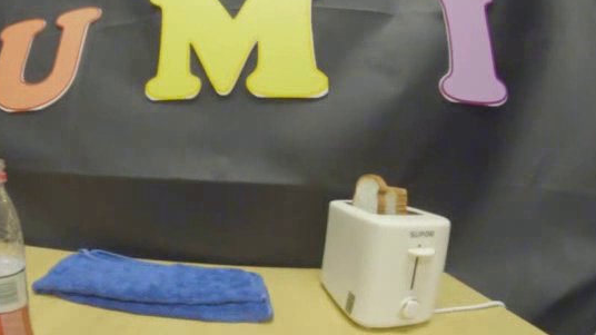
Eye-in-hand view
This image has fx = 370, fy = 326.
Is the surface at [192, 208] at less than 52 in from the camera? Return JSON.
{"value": true}
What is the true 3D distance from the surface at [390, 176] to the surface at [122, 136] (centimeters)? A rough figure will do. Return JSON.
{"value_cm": 51}
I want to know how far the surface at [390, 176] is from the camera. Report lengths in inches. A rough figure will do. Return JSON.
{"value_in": 25}
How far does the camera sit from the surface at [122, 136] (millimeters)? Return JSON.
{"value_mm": 643}
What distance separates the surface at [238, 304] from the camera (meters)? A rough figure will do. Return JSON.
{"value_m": 0.45}
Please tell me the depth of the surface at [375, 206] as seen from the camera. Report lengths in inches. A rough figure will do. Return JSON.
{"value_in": 20}
